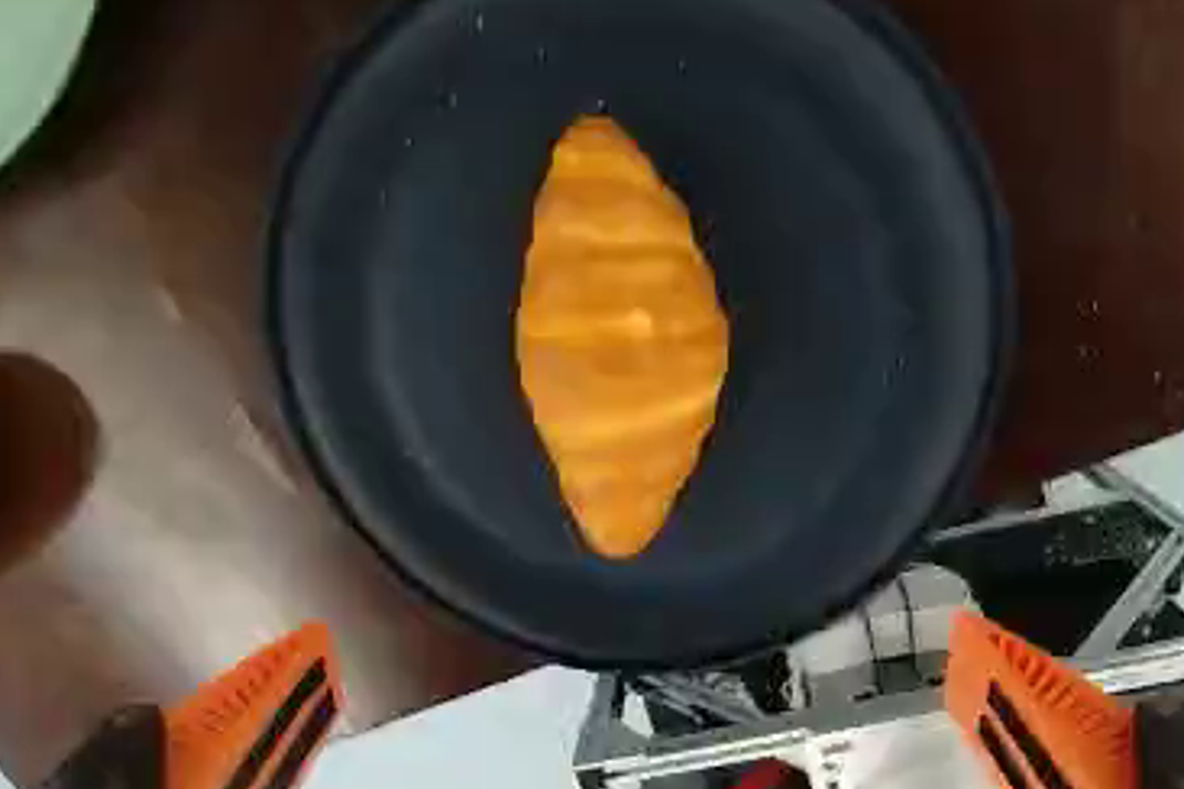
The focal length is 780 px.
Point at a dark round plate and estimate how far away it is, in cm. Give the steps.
Pixel: (816, 150)
Edges: (364, 42), (916, 535)
Size in the image = √((916 − 364)² + (535 − 42)²) = 740 px
Physical size ≈ 23.3 cm
Distance from the camera = focal length × physical size ÷ size in the image = 780 × 23.3 ÷ 740 = 24.6 cm
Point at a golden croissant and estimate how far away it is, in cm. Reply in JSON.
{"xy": [622, 321], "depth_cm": 21.6}
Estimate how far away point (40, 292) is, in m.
0.287
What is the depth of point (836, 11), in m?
0.208
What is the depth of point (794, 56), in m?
0.217
